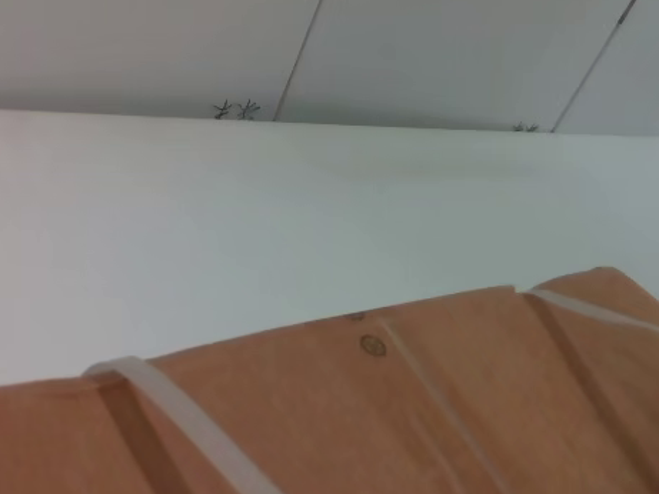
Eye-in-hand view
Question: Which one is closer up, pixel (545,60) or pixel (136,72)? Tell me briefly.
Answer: Pixel (136,72), by the look of it.

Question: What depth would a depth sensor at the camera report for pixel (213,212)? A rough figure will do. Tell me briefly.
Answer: Estimated at 0.65 m.

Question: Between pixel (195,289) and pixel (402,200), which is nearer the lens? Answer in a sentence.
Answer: Pixel (195,289) is in front.

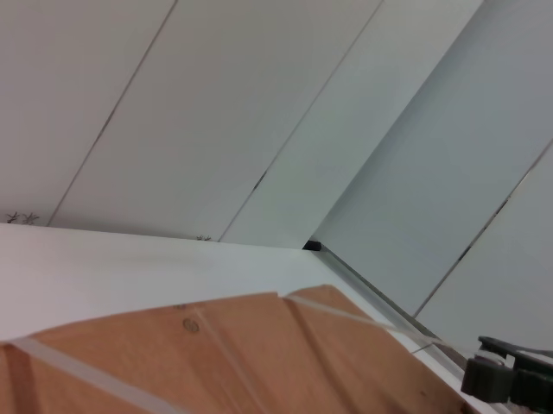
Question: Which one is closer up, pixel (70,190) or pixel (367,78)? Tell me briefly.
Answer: Pixel (70,190), by the look of it.

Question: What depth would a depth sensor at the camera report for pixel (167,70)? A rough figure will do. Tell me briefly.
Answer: Estimated at 0.76 m.

